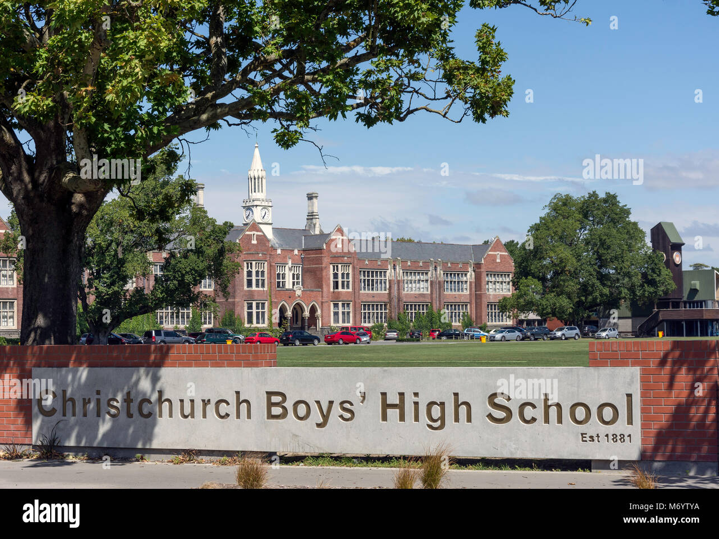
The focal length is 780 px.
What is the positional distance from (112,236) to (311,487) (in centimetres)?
4374

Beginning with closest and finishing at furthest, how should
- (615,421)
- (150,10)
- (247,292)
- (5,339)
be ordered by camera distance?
(615,421)
(150,10)
(5,339)
(247,292)

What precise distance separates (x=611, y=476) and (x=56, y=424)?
802 centimetres

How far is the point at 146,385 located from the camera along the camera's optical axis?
11.5 meters

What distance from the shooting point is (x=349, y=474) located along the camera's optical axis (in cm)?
1001

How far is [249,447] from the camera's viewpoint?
10932 mm

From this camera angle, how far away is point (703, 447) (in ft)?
31.3

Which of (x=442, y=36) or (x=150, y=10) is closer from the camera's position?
(x=150, y=10)

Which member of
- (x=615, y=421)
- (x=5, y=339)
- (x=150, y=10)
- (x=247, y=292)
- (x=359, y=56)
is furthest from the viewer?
(x=247, y=292)

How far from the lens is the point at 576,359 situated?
115 ft

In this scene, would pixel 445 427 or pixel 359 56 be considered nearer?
pixel 445 427

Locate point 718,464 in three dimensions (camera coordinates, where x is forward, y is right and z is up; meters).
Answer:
(9.55, 4.39, -2.38)

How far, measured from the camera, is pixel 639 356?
32.7ft

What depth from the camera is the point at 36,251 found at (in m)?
13.4

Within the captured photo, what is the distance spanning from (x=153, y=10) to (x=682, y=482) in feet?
34.8

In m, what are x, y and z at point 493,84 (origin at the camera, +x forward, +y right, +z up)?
(14.56, 2.49, 3.44)

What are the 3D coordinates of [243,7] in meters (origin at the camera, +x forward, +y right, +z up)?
(13.86, -2.06, 4.66)

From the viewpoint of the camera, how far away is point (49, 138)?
13.5 meters

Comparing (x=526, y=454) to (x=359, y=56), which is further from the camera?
(x=359, y=56)

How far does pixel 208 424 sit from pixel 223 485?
2155 millimetres

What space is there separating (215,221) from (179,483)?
4614cm
